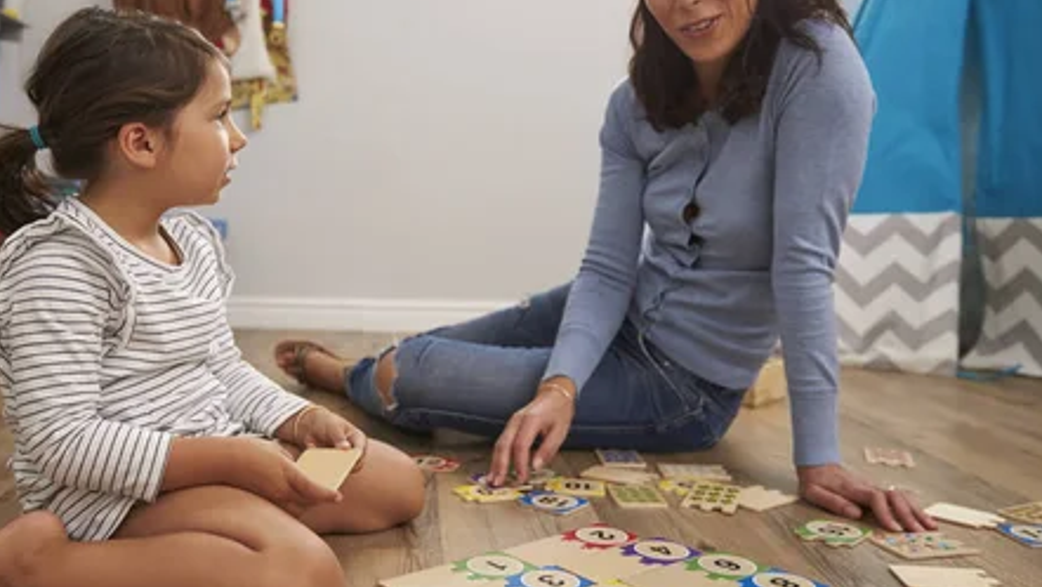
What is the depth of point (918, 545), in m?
1.131
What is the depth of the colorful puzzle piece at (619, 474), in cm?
142.9
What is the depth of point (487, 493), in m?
1.325
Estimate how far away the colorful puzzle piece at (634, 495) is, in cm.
131.3
